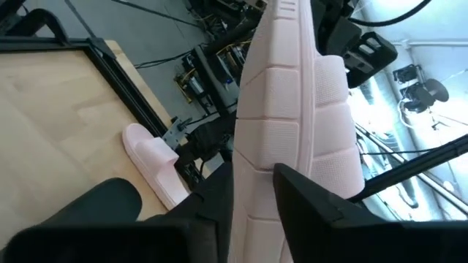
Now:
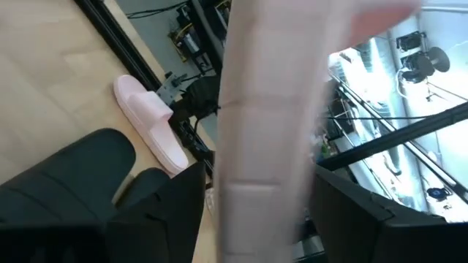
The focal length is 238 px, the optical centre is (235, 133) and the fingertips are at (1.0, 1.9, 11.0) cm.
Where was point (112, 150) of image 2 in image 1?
[120, 199]
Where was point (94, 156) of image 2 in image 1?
[102, 207]
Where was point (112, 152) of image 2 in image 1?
[120, 201]
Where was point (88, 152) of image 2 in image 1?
[96, 203]
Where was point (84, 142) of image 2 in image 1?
[93, 193]
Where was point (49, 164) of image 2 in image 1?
[61, 217]
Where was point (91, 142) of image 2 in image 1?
[99, 193]
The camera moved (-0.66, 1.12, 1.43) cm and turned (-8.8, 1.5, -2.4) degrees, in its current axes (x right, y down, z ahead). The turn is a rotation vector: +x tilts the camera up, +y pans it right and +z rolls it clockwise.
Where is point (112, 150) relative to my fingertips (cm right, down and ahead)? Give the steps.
Same point in image 1: (120, 199)
Lens distortion: small
Corrected for the turn = (120, 199) rotated by (8.8, -1.5, 2.4) degrees = (114, 157)
Shift in y = 157 - 150 = 7 px, too small to triangulate
Depth ≈ 31.2 cm
Right of the camera ≈ -16.3 cm
Down from the camera ≈ 2.3 cm
Offset = (right, down, depth) - fingertips = (-16.3, 2.3, 31.2) - (1.0, 1.9, 11.0) = (-17.3, 0.4, 20.2) cm
Between the fingers? no
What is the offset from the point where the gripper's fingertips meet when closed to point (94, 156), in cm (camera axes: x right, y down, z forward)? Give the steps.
Same point in image 1: (102, 207)
Lens distortion: small
Corrected for the turn = (102, 207) rotated by (8.8, -1.5, 2.4) degrees = (96, 164)
Shift in y = 164 - 156 = 8 px, too small to triangulate
Depth ≈ 27.8 cm
Right of the camera ≈ -16.7 cm
Down from the camera ≈ 2.7 cm
Offset = (right, down, depth) - fingertips = (-16.7, 2.7, 27.8) - (1.0, 1.9, 11.0) = (-17.7, 0.8, 16.8) cm
Between the fingers? no
